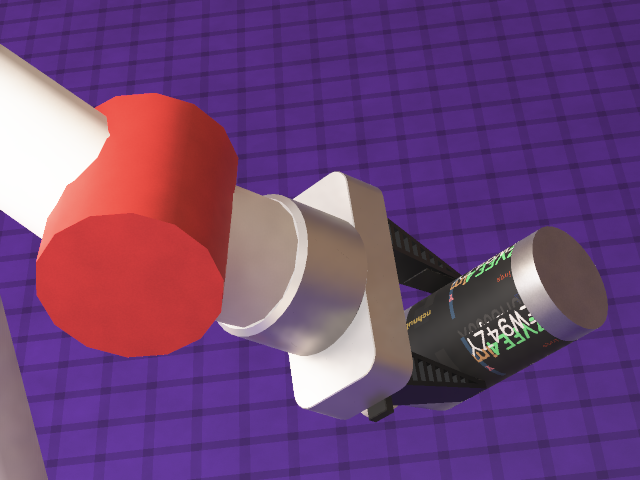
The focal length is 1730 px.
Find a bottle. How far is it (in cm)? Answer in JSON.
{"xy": [510, 310], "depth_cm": 90.1}
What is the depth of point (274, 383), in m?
1.472
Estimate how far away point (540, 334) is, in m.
0.901
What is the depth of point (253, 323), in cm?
84.2
